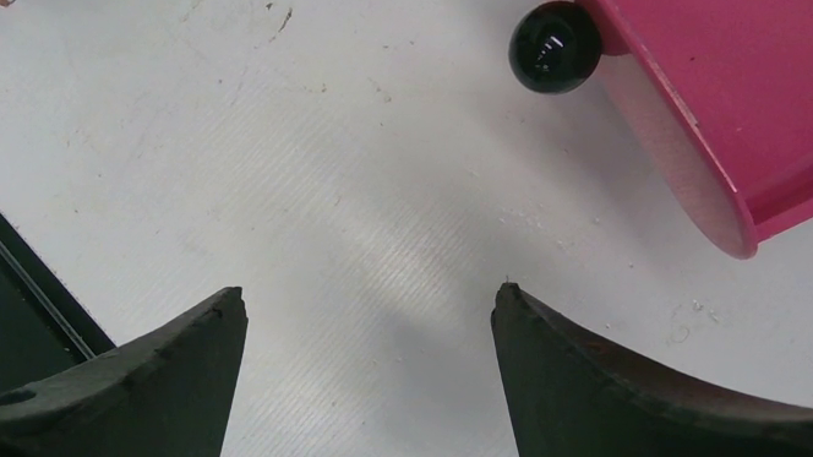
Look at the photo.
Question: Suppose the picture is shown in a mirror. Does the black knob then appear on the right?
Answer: No

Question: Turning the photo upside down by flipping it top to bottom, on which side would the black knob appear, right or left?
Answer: Right

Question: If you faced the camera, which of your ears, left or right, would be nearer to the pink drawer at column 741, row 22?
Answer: Left

